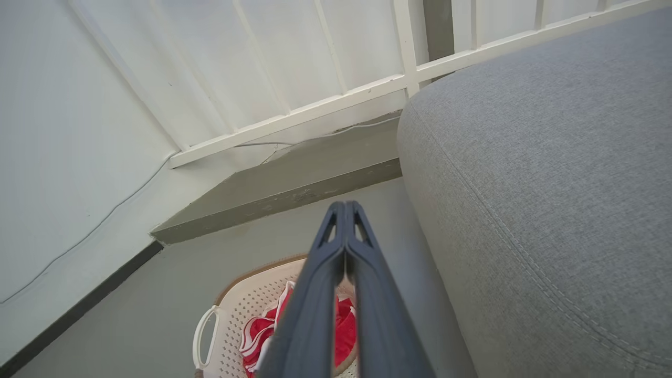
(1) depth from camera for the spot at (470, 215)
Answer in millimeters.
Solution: 262 millimetres
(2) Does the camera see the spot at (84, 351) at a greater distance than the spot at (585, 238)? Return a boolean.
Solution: True
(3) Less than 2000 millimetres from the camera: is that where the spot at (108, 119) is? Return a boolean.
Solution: True
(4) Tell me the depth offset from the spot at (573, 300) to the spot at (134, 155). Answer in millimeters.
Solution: 645 millimetres
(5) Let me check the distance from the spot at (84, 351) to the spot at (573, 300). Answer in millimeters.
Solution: 1074 millimetres
